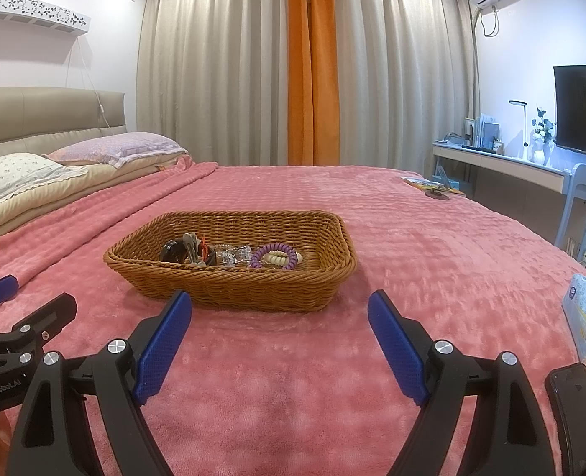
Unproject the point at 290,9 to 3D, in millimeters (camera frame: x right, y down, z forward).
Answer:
(2, -1857, 1487)

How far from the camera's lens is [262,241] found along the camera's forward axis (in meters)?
0.388

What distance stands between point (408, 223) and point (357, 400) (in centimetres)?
44.0

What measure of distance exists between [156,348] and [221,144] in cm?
209.3

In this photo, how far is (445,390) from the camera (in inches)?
2.16

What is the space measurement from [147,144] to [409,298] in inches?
48.56

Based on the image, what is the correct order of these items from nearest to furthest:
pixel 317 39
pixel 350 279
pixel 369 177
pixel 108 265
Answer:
pixel 108 265 → pixel 350 279 → pixel 369 177 → pixel 317 39

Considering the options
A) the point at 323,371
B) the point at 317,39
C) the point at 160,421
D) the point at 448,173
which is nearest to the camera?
the point at 160,421

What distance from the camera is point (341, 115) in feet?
6.145

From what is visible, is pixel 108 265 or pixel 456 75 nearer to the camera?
pixel 108 265

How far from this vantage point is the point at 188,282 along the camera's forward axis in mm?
244

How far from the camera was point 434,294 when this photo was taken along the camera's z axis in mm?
279

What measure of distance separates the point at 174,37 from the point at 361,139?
1.866m

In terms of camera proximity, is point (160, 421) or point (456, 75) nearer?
point (160, 421)

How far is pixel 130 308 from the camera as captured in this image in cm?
25.0

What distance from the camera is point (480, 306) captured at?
24.5 cm

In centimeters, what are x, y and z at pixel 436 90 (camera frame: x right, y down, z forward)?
(124.9, -124.1, 169.4)

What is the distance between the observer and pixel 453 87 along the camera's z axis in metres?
1.665

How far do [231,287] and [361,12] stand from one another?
2.390 meters

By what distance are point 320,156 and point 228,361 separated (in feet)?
6.369

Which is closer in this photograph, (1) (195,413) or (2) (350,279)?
(1) (195,413)

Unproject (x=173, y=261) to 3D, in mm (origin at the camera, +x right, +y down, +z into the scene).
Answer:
(-144, 30, 288)

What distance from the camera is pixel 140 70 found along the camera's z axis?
5.490 ft
